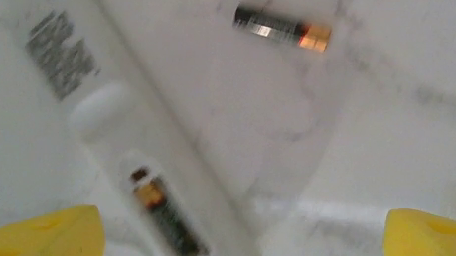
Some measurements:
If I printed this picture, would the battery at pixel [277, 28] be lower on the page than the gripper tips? no
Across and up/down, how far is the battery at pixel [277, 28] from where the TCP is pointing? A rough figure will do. right 14mm, up 19mm
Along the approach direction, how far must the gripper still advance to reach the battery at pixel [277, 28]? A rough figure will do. 95mm
